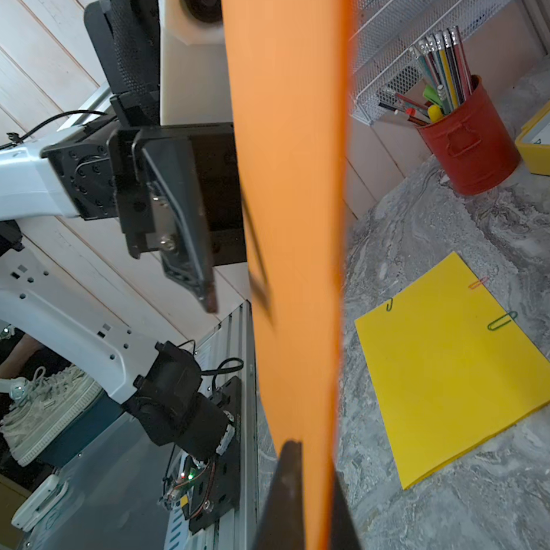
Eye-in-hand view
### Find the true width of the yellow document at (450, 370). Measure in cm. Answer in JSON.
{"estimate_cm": 15.0}

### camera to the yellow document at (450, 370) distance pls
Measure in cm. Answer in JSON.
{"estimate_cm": 37.0}

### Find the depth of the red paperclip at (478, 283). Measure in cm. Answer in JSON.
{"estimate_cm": 42.2}

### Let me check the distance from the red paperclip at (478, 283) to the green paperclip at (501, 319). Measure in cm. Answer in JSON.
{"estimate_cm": 5.6}

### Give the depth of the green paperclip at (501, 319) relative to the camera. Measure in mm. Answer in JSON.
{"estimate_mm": 372}

